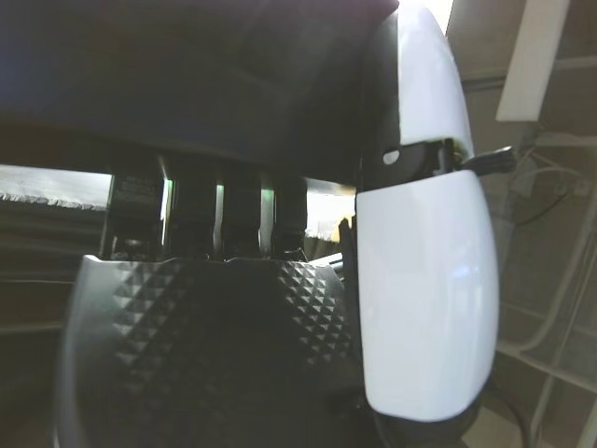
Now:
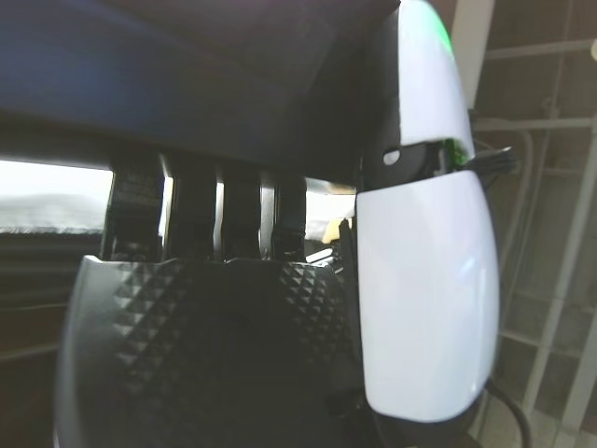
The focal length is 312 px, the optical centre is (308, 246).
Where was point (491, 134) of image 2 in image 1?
[557, 151]
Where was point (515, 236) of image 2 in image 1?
[578, 265]
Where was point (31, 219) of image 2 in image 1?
[22, 186]
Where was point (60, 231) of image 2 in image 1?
[52, 201]
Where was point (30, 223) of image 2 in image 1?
[21, 190]
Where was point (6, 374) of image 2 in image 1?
[0, 346]
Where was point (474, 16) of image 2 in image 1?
[543, 22]
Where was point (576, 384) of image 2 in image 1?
out of view
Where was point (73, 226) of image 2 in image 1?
[66, 198]
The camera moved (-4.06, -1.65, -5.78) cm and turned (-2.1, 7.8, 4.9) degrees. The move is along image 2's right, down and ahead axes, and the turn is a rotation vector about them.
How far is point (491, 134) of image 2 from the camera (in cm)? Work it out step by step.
Same point in image 1: (557, 151)
Lens distortion: too large to triangulate
Estimated depth ≈ 195.8 cm
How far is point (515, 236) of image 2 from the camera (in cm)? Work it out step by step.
Same point in image 1: (578, 265)
Lens distortion: too large to triangulate
Estimated depth ≈ 196.9 cm
